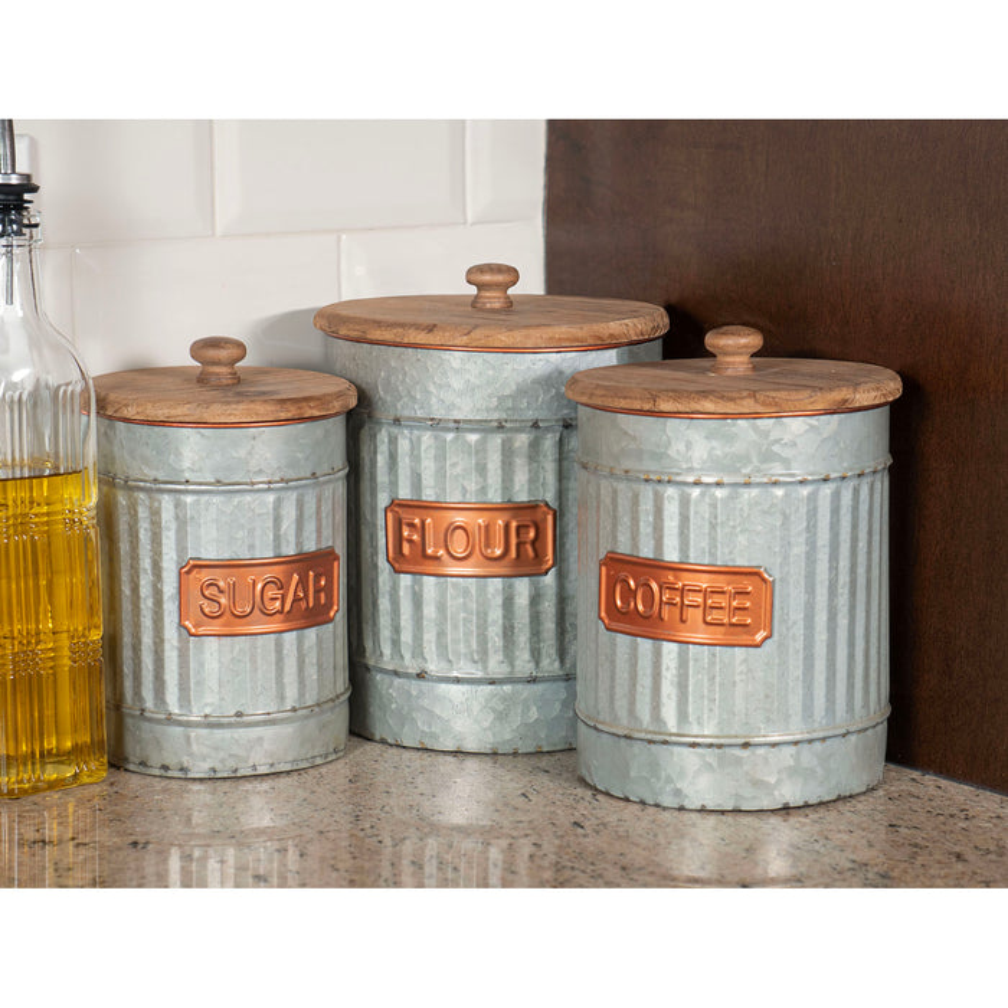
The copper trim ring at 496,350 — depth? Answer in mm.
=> Looks like 1427 mm.
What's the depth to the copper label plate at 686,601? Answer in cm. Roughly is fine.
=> 135 cm.
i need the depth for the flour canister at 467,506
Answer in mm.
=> Its depth is about 1438 mm.
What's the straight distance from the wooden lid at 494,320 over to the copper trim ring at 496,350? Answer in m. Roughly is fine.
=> Somewhere around 0.03 m.
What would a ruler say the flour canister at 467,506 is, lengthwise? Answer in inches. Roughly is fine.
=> Estimated 10 in.
